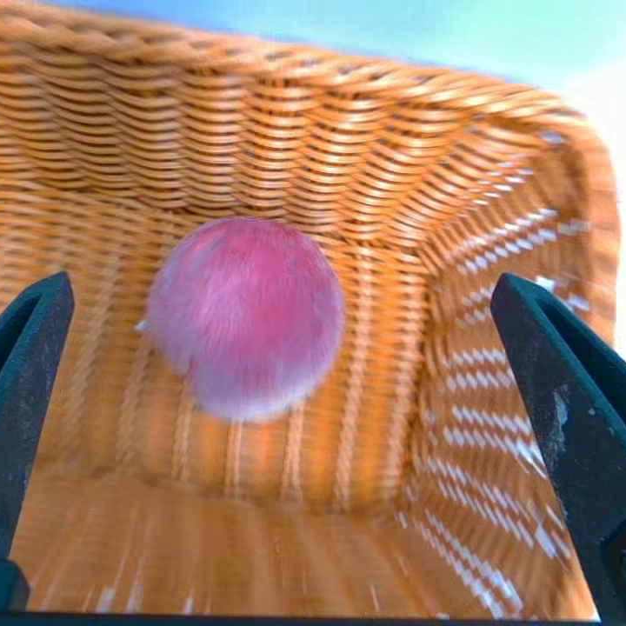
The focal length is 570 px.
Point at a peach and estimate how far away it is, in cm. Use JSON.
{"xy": [246, 317], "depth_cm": 18.9}
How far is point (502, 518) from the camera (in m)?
0.196
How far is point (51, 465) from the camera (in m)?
0.242
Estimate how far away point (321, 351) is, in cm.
20.0
